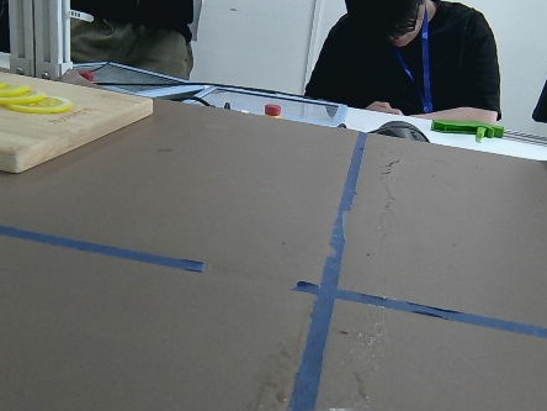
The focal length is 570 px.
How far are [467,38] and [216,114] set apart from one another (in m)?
1.041

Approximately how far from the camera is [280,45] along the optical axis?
2.545 m

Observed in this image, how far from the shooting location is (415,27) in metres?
1.455

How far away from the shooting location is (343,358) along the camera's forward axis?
26.1 centimetres

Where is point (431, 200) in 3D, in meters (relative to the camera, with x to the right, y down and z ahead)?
(0.136, -0.004, 0.484)

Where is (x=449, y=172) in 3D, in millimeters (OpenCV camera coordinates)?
(178, -34, 570)

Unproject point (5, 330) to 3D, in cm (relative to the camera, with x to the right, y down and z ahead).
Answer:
(-11.7, 5.5, 25.5)

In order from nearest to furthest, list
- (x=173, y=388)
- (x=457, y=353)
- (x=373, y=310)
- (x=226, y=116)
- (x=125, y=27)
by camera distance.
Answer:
(x=173, y=388)
(x=457, y=353)
(x=373, y=310)
(x=226, y=116)
(x=125, y=27)

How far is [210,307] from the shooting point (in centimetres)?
28.8

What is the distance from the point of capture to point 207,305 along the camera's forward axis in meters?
0.291

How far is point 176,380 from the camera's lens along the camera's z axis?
9.25 inches

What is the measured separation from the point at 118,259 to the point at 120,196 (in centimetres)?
9.7

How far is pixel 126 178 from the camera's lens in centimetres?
44.7

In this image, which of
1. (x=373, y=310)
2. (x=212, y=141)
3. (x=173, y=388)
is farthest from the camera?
(x=212, y=141)

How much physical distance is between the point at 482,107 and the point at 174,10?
94.6 cm

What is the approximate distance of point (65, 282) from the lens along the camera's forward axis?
29.7cm

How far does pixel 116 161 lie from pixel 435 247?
267 millimetres

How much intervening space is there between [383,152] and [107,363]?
1.419 feet

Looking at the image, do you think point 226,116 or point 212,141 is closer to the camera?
point 212,141

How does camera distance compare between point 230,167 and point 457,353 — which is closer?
point 457,353

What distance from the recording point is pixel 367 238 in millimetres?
392

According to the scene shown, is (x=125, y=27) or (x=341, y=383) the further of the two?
(x=125, y=27)

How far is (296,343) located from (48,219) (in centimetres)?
18.8
